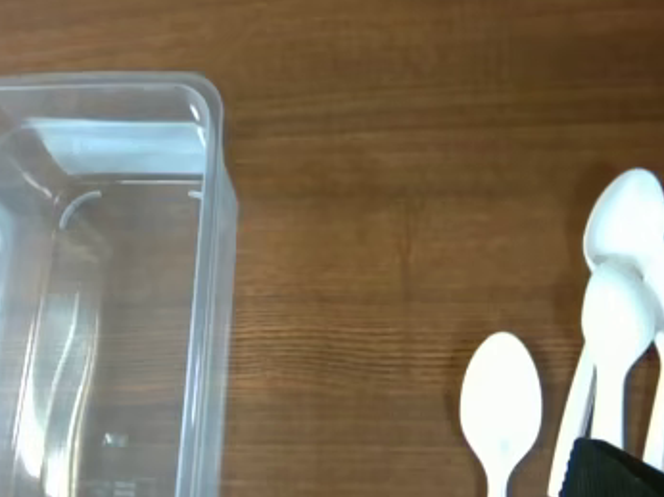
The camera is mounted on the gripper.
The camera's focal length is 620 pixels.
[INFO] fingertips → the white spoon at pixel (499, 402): 234 millimeters
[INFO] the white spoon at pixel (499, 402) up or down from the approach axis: down
